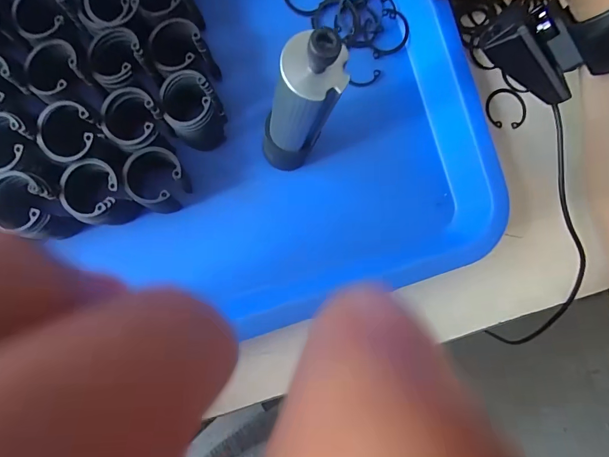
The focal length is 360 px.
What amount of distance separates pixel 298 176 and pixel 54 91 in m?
0.167

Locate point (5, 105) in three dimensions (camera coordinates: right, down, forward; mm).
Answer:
(-179, -74, 214)

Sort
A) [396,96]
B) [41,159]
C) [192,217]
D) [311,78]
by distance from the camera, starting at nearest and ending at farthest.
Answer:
1. [311,78]
2. [41,159]
3. [192,217]
4. [396,96]

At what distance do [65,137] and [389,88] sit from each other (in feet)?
0.765

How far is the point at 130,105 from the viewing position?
23.4 cm

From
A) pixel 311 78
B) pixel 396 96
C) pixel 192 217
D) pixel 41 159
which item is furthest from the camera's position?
pixel 396 96

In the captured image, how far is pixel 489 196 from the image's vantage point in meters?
0.263

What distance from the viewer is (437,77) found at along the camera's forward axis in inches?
10.87

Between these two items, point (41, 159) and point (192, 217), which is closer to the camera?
point (41, 159)

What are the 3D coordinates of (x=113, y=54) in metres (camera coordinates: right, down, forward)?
(-0.124, -0.113, 0.233)

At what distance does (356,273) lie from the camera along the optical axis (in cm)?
28.0

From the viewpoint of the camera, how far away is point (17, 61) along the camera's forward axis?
0.223 metres

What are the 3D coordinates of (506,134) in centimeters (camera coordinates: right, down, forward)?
(16.9, -7.9, 30.2)

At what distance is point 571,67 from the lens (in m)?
0.221

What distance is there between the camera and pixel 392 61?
0.951 feet

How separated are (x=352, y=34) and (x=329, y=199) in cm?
13.2

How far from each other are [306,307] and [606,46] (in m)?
0.237

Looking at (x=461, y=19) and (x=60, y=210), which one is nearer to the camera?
(x=60, y=210)

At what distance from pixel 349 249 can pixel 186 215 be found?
0.126 m

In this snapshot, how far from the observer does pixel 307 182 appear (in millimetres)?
283

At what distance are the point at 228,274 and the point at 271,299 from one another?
0.037m

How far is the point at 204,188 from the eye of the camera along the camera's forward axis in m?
0.266

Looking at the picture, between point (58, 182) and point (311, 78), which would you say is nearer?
point (311, 78)
